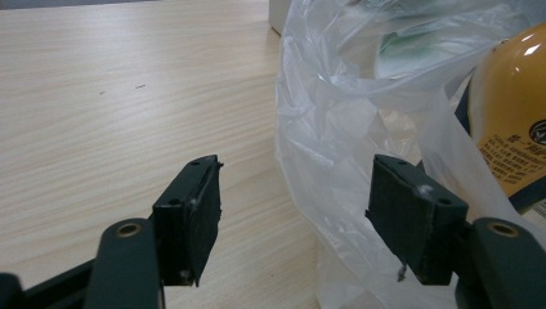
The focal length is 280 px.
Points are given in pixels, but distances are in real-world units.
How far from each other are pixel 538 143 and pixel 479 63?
42 millimetres

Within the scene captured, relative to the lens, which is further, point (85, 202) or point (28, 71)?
point (28, 71)

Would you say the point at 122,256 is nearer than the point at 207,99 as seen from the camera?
Yes

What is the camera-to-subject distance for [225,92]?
27.4 cm

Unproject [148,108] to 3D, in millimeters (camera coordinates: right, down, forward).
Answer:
(-109, -40, 244)

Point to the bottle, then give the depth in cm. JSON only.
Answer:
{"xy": [508, 121], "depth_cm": 10.6}

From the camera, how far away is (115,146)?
211mm

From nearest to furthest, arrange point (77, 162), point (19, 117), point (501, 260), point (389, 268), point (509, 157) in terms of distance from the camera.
1. point (501, 260)
2. point (509, 157)
3. point (389, 268)
4. point (77, 162)
5. point (19, 117)

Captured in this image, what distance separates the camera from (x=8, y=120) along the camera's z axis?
0.703ft

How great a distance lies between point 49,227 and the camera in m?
0.164

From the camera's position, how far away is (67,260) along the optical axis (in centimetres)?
15.3

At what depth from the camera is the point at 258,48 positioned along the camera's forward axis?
1.122 feet

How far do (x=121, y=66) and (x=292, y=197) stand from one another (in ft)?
0.732

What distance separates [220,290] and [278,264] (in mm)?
36

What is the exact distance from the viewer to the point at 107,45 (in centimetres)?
30.4

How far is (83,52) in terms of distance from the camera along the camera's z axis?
28.9 cm

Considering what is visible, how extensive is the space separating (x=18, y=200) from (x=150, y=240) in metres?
0.171

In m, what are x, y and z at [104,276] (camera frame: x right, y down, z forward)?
(-0.032, 0.023, 0.052)
